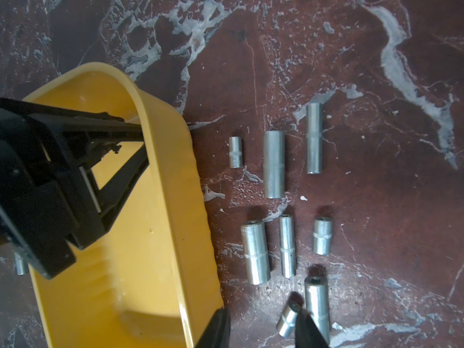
Using clock directions with 12 straight ahead, is the small socket located at (322, 226) nearer 3 o'clock or 9 o'clock for someone behind the camera facing the same way?
3 o'clock
Scanning the image like a line of Arabic text, which would you come to first, the short socket located at (252, 230) or the small socket located at (322, 226)?
the small socket
